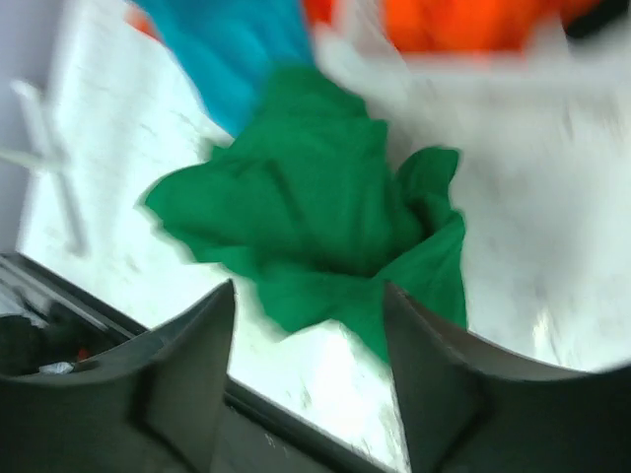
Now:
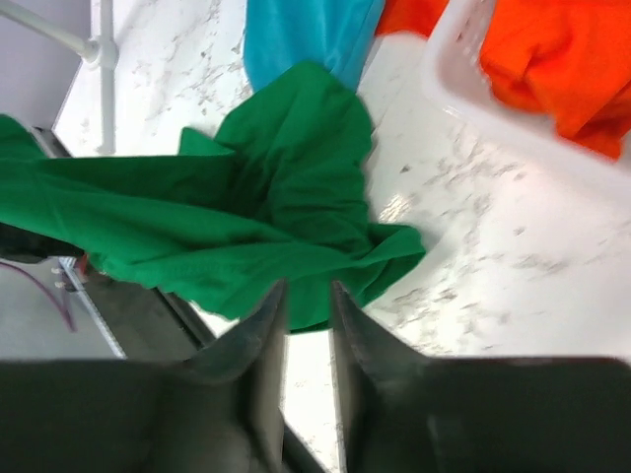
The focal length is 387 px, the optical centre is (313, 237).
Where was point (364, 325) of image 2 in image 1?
on the gripper
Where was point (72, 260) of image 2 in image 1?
[64, 367]
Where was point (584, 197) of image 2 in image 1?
[509, 113]
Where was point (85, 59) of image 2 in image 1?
[32, 170]
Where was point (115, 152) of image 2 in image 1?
[84, 244]
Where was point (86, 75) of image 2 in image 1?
[38, 185]
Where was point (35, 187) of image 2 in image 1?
moved
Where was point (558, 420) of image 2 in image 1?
on the gripper
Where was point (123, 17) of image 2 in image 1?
[60, 123]
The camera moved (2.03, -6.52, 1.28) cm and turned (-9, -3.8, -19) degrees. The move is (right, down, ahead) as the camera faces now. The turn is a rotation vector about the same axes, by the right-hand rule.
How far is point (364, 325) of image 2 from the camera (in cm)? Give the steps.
Same point in image 1: it moves with the camera, so can't triangulate
Depth ≈ 9.9 cm
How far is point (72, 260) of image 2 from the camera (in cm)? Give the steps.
Same point in image 1: (64, 367)
Lens distortion: small
With the camera's turn undone = (64, 367) rotated by (9, 3.8, 19) degrees = (87, 222)
Disparity in y = 222 - 260 = -38 px
Pixels from centre = 222 - 237 = -15 px
Depth = (focal length * move down - pixels from centre * move ahead) / disparity = (387 * (-6.52) - (-15) * 1.28) / (-38) = (-2523.24 - (-19.2)) / (-38) = -2504.04 / (-38) = 65.9 cm
